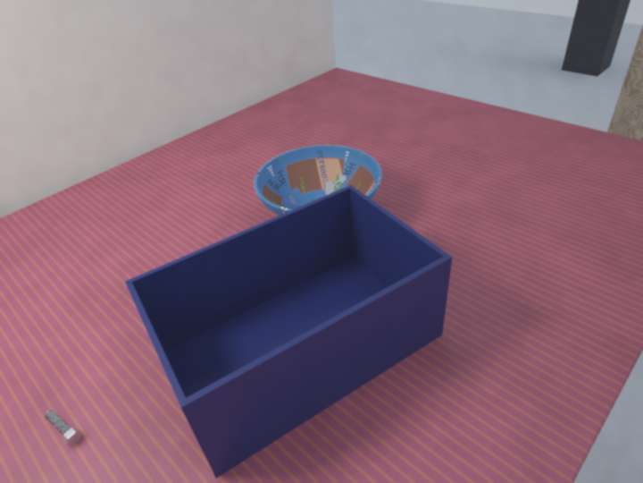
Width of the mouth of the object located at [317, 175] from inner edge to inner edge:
0.15 metres
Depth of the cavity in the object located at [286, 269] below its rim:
0.09 metres
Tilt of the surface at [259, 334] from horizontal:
0°
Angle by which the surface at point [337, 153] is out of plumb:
18°
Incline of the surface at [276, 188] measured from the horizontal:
55°
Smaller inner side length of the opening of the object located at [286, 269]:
0.13 metres
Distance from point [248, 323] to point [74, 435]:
0.17 metres
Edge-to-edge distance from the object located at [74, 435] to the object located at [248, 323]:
0.08 metres
